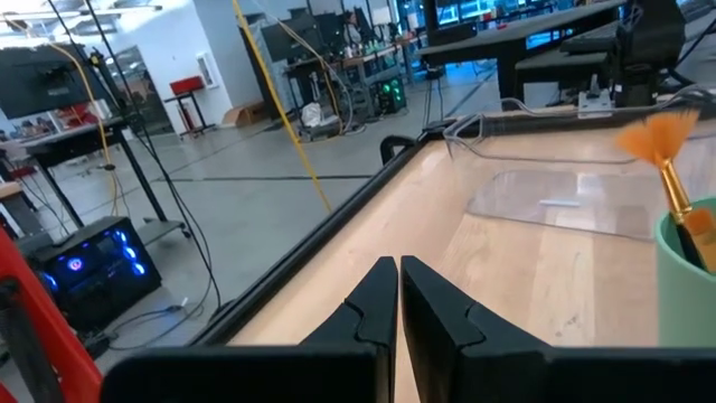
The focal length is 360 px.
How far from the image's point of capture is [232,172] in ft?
14.622

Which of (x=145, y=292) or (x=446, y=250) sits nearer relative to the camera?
(x=446, y=250)

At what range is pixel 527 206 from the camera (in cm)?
45.8

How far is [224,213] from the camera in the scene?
3.281 meters

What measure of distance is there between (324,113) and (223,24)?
2.463 m

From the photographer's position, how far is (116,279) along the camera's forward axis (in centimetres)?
222.4

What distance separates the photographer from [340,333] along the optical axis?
6.2 cm

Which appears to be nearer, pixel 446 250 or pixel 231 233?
pixel 446 250

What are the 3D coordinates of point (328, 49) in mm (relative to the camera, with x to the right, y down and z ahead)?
(-440, -2088, 4845)

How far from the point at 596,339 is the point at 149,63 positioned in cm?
725.8

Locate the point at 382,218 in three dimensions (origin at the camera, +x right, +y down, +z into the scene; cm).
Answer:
(3.1, 2.0, 53.4)

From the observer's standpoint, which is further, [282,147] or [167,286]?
[282,147]

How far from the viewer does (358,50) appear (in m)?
4.954

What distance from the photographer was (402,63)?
18.180ft

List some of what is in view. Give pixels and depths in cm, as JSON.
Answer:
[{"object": "orange fan brush", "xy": [660, 141], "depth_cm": 17.1}]

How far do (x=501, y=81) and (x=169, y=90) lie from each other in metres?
6.416

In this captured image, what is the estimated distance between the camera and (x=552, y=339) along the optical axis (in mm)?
275

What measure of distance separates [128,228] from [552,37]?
251.2cm
